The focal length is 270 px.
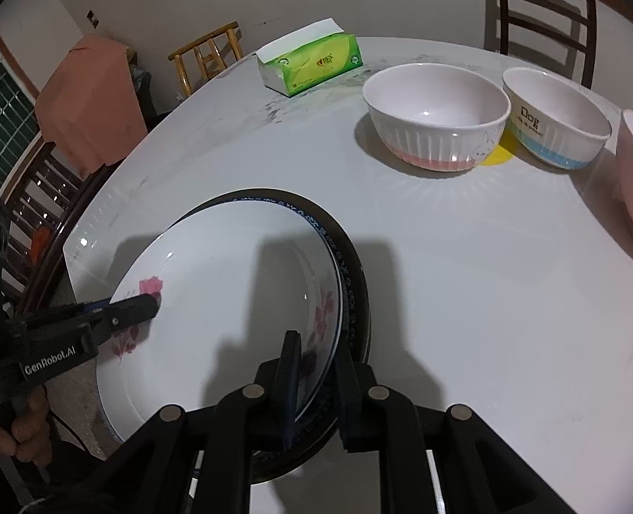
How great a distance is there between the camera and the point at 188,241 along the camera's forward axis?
180 mm

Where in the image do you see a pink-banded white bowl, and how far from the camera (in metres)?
[436, 113], 0.207 metres

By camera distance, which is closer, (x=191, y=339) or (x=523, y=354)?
(x=523, y=354)

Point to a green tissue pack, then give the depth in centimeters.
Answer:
(312, 63), 29.7 centimeters

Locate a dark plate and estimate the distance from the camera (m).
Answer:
[360,280], 0.139 m

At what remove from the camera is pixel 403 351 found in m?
0.140

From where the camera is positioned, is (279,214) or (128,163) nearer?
(279,214)

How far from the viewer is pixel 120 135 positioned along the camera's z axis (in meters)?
1.480

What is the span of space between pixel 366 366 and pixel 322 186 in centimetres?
16.1

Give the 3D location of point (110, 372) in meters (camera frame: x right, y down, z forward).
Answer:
(-0.138, 0.076, 0.130)

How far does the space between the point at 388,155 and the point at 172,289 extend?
20.5 centimetres

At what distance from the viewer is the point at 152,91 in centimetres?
172.6

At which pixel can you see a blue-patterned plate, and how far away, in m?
[342,266], 0.141 m

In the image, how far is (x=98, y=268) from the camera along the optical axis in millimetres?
278

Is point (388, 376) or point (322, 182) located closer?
point (388, 376)

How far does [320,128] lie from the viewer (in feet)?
0.875

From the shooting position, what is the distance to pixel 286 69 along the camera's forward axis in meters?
0.294

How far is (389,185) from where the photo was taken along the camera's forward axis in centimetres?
20.1

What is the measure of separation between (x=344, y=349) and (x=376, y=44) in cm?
52.9

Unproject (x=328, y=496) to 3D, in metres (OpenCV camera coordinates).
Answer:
(0.007, 0.133, 0.106)

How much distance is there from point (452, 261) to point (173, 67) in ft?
7.183
